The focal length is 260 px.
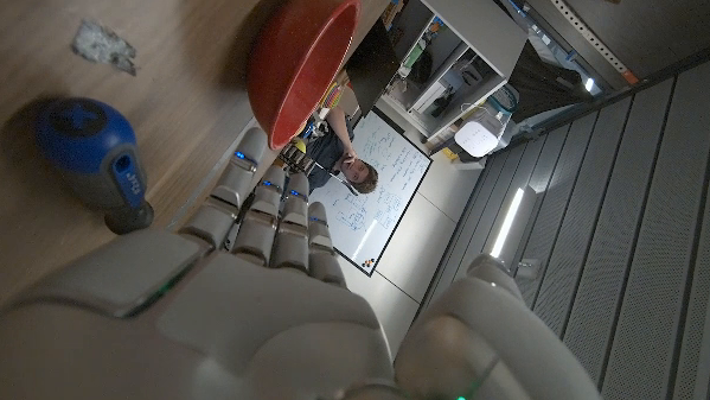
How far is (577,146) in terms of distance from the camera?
2.093 metres

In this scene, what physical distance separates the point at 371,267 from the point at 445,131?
53.92 inches

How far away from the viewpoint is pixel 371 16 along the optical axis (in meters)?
0.636

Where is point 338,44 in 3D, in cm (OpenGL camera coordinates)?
(-2.1, 17.4, -32.3)

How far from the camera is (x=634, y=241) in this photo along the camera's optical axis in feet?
4.577

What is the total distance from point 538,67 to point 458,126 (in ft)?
2.196

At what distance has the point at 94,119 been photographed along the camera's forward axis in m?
0.109

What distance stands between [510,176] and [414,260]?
1170mm

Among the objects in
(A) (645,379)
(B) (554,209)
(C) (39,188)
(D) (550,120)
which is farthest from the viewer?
(D) (550,120)

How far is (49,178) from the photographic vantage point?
0.424 feet

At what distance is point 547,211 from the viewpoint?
1.969 m

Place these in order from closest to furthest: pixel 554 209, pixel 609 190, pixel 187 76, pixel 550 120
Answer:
pixel 187 76 → pixel 609 190 → pixel 554 209 → pixel 550 120

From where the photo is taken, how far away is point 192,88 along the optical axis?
0.195 m

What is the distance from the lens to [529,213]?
6.853 ft

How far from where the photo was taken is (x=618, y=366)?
114.8cm

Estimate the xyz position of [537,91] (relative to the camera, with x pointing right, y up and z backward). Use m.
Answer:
(1.503, 0.822, -2.271)

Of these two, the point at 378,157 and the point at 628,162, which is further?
the point at 378,157

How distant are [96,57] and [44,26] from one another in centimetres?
2.3

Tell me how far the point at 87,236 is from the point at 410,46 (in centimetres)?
229.1

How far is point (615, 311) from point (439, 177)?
168.7 centimetres

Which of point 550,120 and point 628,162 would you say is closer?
point 628,162

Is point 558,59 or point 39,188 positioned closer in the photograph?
point 39,188

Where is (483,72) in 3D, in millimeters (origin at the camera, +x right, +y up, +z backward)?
(993, 912, -2127)
